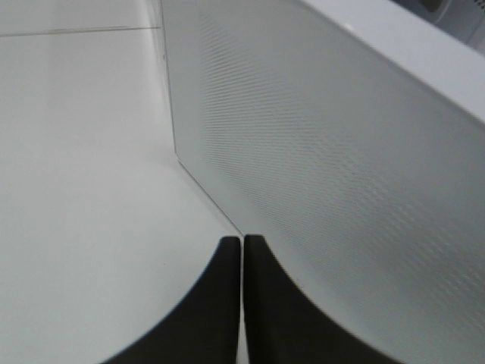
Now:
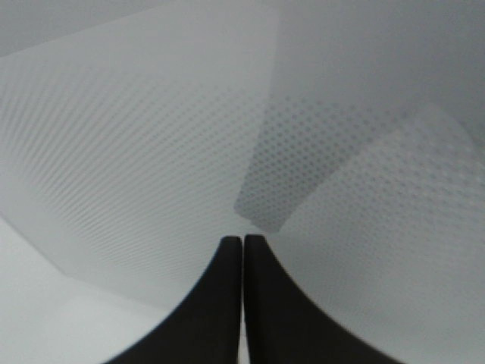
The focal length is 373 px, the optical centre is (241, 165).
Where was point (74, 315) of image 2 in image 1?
[174, 185]
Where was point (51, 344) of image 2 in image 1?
[159, 198]
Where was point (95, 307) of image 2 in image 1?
[188, 184]
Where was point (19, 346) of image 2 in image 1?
[136, 194]
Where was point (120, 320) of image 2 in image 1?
[205, 196]
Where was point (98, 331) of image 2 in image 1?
[190, 198]
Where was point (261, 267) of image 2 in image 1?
on the gripper
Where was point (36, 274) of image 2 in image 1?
[149, 155]
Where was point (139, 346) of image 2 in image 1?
on the gripper
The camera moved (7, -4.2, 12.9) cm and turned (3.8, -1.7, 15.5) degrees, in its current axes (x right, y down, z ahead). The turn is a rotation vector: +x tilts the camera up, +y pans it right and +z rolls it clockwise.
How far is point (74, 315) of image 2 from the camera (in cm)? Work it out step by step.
Match in image 1: (174, 185)
Lens distortion: small
Without the rotation = (174, 185) rotated by (-3.8, 1.7, -15.5) degrees = (196, 225)
Disparity in x = 196 - 74 = 122 px
Pixels from centre = 196 - 241 = -45 px
Depth = (focal length * move right - pixels from centre * move ahead) / disparity = (373 * 7 - (-45) * 12.9) / 122 = (2611 - (-580.5)) / 122 = 3191.5 / 122 = 26.2 cm
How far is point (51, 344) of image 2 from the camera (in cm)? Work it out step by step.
Match in image 1: (159, 198)
Lens distortion: small
Without the rotation = (159, 198) rotated by (-3.8, 1.7, -15.5) degrees = (185, 242)
Disparity in x = 185 - 51 = 134 px
Pixels from centre = 185 - 241 = -56 px
Depth = (focal length * move right - pixels from centre * move ahead) / disparity = (373 * 7 - (-56) * 12.9) / 134 = (2611 - (-722.4)) / 134 = 3333.4 / 134 = 24.9 cm
